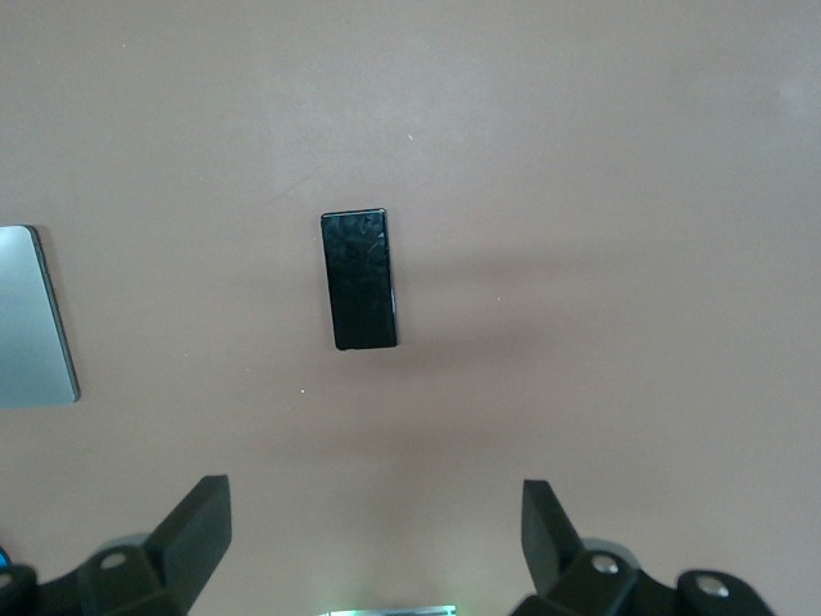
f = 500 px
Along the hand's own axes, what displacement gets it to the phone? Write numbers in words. Left by five centimetres, up by five centimetres, forward by forty-one centimetres
